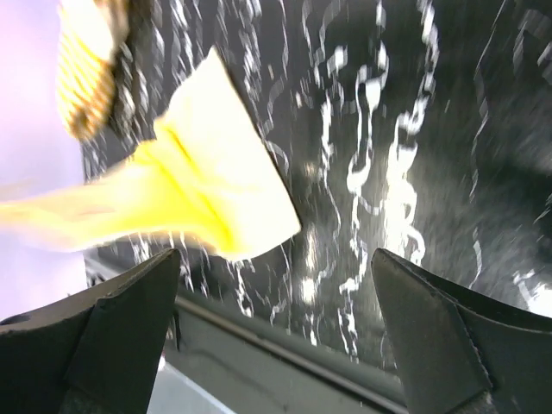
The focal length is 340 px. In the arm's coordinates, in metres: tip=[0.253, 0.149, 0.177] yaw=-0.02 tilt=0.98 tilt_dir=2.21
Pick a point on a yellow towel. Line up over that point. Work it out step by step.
Yellow towel: pixel (203, 181)
Spot straight below the gripper: (417, 210)
Offset right in the image ≈ -0.278 m
Offset up in the image ≈ 0.012 m
Image right, in the arm's axes = (cos(yaw), sin(yaw)) = (cos(-0.02), sin(-0.02)) = (1.000, -0.020)
Image up, in the arm's axes = (-sin(yaw), cos(yaw)) = (0.020, 1.000)
Move = offset right × image right + offset up × image up = -0.278 × (1.000, -0.020) + 0.012 × (0.020, 1.000) = (-0.278, 0.018) m
Target = tip + move = (0.253, 0.149) + (-0.278, 0.018) = (-0.025, 0.167) m
Distance to move = √((-0.278)² + 0.018²) = 0.279 m
Lined up before the move (within 0.02 m)? 0.279 ≥ 0.02, so no
